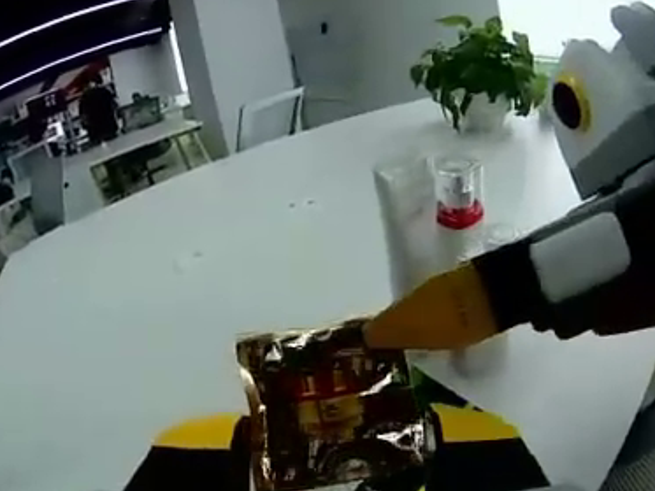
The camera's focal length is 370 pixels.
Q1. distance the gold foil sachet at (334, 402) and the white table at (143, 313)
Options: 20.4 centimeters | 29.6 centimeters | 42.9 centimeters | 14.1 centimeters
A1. 42.9 centimeters

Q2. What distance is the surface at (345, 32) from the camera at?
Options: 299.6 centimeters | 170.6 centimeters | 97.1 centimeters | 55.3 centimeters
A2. 299.6 centimeters

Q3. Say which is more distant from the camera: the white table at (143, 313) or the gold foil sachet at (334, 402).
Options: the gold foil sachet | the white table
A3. the white table

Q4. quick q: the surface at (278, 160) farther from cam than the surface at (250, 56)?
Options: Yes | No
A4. No

